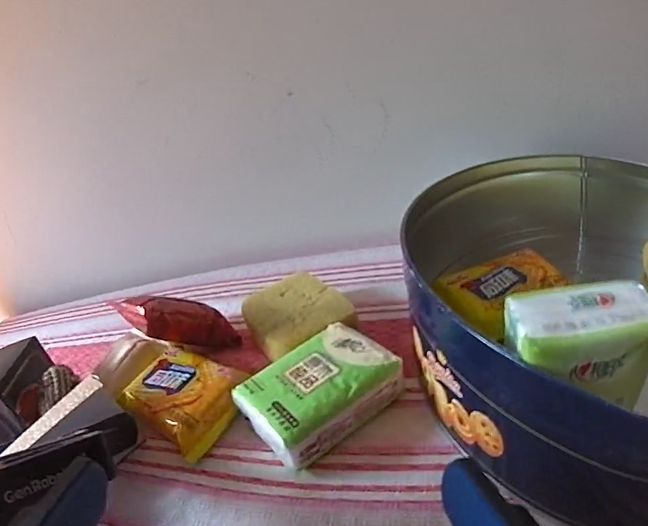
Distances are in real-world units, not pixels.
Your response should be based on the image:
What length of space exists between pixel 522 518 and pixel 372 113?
0.323 metres

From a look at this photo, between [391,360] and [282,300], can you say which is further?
[282,300]

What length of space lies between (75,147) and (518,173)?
42.3 centimetres

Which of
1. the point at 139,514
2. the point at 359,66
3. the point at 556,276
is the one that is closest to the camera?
the point at 139,514

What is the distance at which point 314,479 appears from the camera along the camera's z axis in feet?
0.528

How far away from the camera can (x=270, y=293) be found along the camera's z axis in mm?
258

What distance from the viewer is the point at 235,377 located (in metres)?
0.211

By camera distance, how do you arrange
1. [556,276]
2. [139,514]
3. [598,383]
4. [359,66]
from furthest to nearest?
[359,66], [556,276], [139,514], [598,383]

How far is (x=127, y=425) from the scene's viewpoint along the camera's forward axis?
153mm

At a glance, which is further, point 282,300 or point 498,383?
point 282,300

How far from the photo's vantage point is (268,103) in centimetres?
34.6

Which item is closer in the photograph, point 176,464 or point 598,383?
point 598,383

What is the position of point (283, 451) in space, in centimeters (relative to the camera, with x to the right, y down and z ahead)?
(-1.6, 7.9, 15.9)

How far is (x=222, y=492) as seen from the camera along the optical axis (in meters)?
0.161

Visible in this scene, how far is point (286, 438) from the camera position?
0.511 feet

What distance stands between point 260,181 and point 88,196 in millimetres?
200

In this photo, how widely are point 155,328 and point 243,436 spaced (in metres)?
0.093

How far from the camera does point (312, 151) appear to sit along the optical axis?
363mm

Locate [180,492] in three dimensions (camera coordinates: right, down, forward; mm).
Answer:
(-67, 107, 164)

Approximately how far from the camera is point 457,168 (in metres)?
0.338

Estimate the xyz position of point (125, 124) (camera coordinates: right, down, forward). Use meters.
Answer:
(-0.191, -0.150, 0.368)

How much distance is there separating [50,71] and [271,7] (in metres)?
0.244

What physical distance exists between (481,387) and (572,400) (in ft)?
0.115
